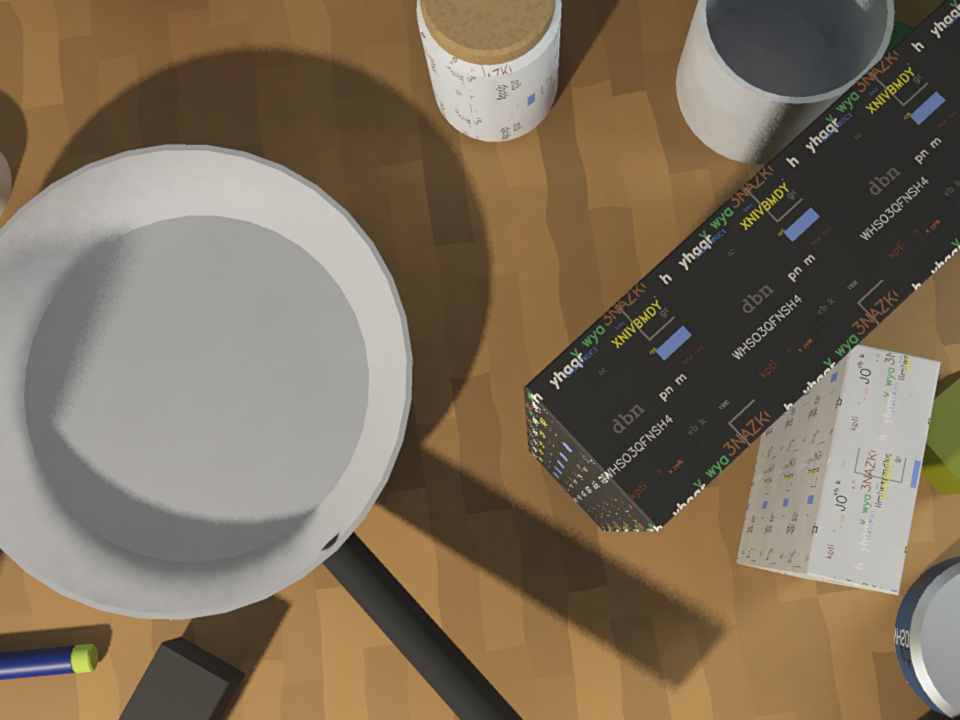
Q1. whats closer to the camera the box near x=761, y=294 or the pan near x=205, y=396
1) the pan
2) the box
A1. 2

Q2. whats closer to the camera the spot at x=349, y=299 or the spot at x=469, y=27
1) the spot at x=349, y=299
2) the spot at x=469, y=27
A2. 2

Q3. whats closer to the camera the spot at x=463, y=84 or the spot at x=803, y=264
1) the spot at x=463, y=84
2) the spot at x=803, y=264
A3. 2

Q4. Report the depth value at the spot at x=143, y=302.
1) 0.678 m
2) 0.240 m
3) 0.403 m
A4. 1

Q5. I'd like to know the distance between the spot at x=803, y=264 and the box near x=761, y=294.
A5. 0.015 m

